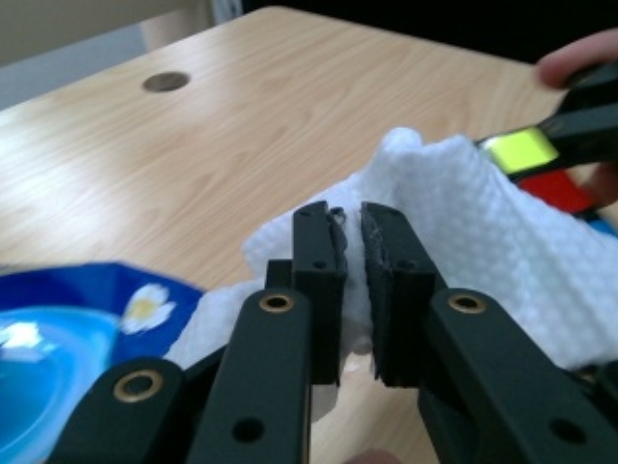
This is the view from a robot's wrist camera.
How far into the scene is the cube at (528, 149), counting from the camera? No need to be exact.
15 centimetres
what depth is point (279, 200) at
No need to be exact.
29 centimetres
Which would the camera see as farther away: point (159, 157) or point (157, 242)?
point (159, 157)
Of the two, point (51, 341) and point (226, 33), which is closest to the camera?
point (51, 341)
